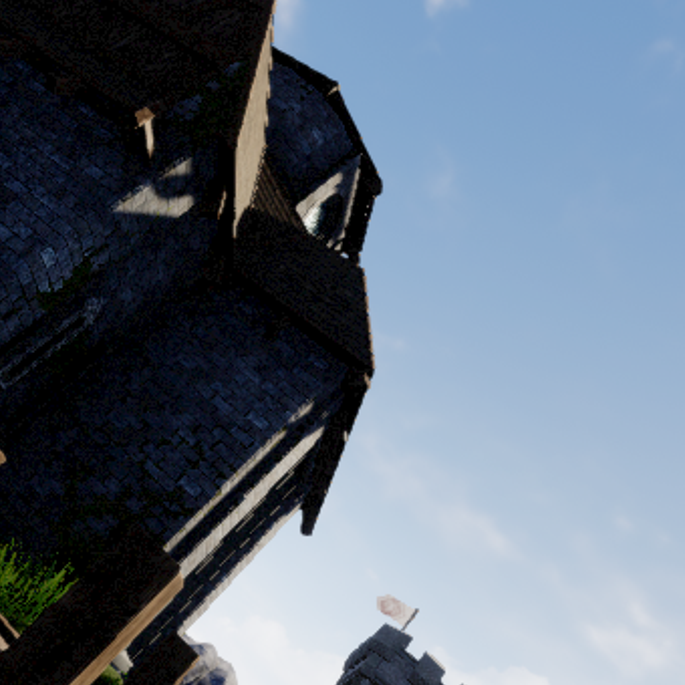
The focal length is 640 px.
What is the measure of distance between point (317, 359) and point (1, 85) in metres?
6.36

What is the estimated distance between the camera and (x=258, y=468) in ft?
33.2

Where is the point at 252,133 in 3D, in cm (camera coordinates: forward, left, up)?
(1108, 158, 354)

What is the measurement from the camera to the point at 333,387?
36.2 ft

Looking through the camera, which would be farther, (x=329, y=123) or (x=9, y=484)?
(x=329, y=123)

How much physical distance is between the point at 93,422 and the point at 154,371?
1.27 meters

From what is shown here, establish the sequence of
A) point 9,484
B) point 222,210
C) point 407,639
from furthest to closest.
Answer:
point 407,639
point 222,210
point 9,484

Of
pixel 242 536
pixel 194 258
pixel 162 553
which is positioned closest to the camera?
pixel 162 553

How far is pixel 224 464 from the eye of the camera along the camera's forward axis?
9.44 metres

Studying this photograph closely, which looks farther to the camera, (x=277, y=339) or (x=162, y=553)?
(x=277, y=339)

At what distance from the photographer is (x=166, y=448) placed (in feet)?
30.9

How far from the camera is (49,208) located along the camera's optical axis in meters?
7.74

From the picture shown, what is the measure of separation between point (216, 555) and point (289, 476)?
2.15 meters

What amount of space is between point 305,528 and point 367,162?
894cm

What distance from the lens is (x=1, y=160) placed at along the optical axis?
8142 millimetres

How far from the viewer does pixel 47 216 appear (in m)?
7.66

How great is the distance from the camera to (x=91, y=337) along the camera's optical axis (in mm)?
9533

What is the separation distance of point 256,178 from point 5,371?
6.57 m

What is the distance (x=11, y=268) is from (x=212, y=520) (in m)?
4.71

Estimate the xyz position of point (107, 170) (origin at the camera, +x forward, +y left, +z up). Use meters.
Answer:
(8.25, 3.12, 2.27)

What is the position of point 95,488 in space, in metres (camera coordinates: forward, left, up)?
(8.87, 3.61, -2.14)

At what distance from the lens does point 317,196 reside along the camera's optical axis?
15.1 m

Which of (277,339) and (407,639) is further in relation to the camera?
(407,639)
